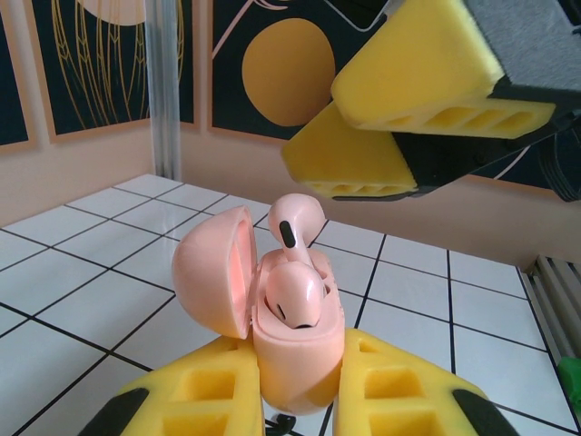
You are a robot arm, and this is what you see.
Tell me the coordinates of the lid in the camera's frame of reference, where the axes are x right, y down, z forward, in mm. -15, 9, 70
